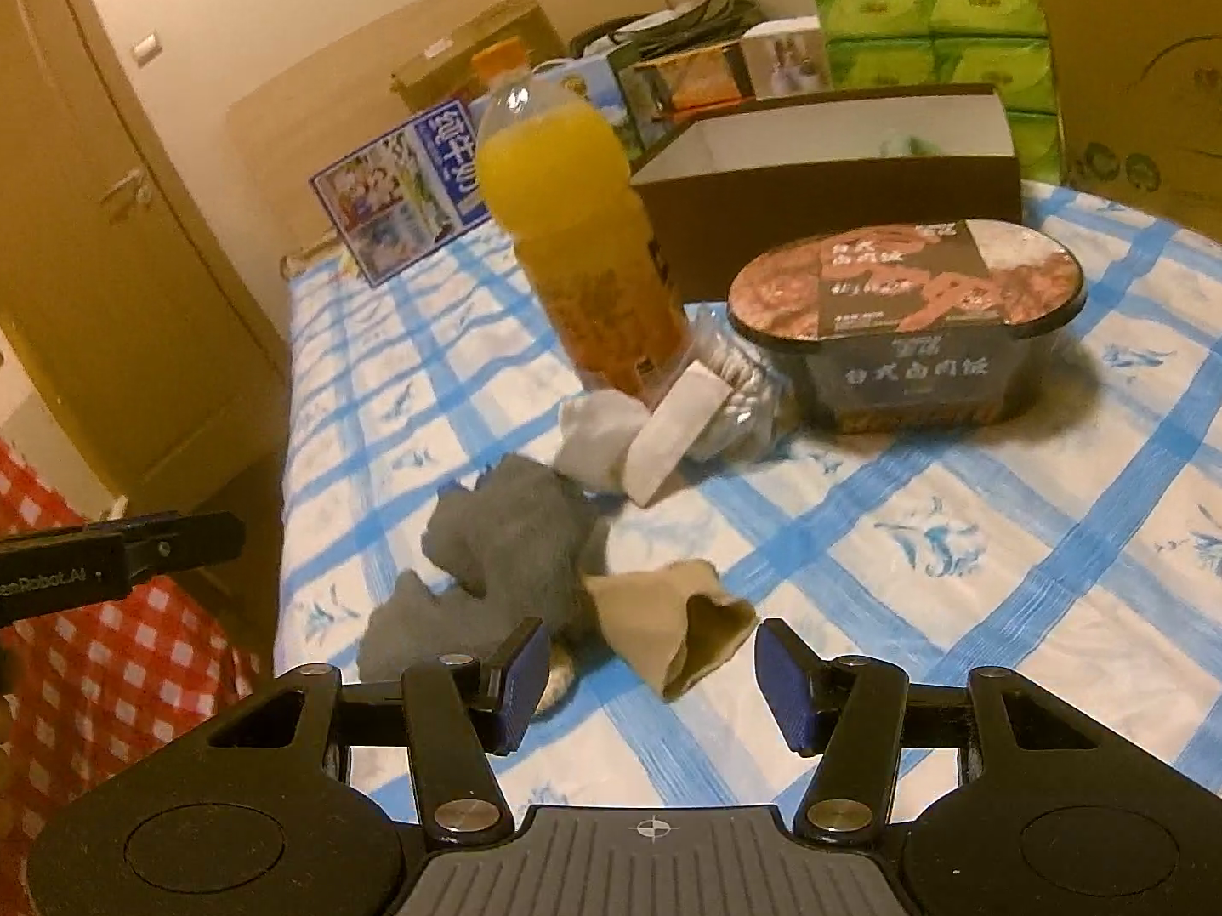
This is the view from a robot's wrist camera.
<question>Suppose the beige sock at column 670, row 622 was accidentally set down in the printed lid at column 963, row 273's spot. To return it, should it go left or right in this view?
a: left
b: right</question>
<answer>a</answer>
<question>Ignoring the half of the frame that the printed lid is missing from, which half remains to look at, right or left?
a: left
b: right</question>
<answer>b</answer>
